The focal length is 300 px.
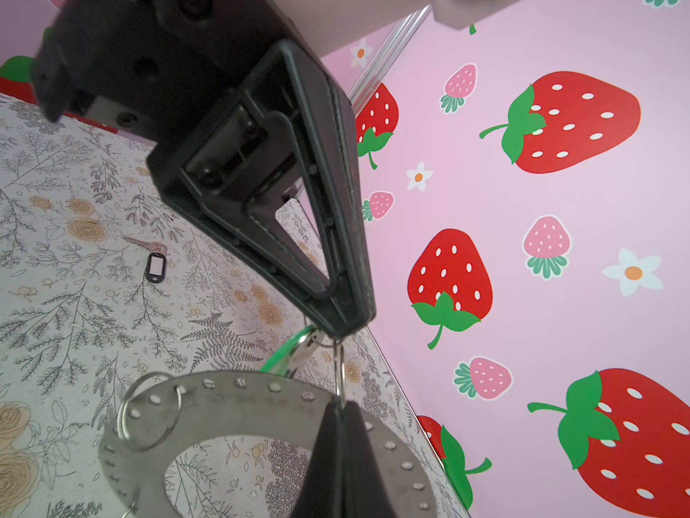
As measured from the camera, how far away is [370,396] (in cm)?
52.8

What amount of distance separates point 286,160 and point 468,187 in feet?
1.854

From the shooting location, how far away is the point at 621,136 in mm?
455

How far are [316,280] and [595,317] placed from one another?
533 mm

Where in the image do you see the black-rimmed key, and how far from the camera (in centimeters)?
(156, 267), 40.7 centimeters

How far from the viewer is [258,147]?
0.314ft

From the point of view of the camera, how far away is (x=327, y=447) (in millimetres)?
74

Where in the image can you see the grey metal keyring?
(245,406)

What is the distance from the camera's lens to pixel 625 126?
454 mm

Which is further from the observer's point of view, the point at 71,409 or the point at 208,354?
the point at 208,354

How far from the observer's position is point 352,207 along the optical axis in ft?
0.315

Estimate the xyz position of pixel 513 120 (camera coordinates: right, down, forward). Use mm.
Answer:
(316, -243, 554)

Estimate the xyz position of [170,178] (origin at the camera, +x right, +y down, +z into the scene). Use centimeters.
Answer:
(-5.8, -2.5, 9.8)

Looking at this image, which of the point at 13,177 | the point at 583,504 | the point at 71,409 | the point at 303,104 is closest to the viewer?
the point at 303,104

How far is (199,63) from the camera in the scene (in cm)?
8.2

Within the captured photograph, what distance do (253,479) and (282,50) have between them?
0.374m

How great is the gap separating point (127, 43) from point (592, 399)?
24.10 inches

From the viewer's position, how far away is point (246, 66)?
0.085m

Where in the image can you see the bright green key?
(286, 353)

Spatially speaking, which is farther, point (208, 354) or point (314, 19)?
point (208, 354)
